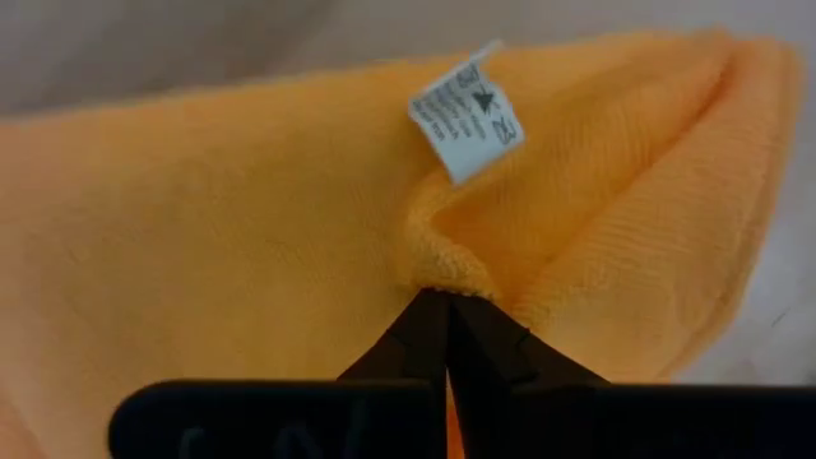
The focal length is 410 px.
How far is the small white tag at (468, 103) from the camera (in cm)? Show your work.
True span ≈ 2.2 cm
Edge pixels: (448, 72), (502, 154)
Span in pixels = √((502 − 448)² + (154 − 72)²) = 98 px
Distance from the camera = focal length × true span ÷ span in pixels = 410 × 2.2 ÷ 98 = 9.2 cm
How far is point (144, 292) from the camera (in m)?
0.10
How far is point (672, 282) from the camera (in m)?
0.12
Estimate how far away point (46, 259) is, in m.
0.09
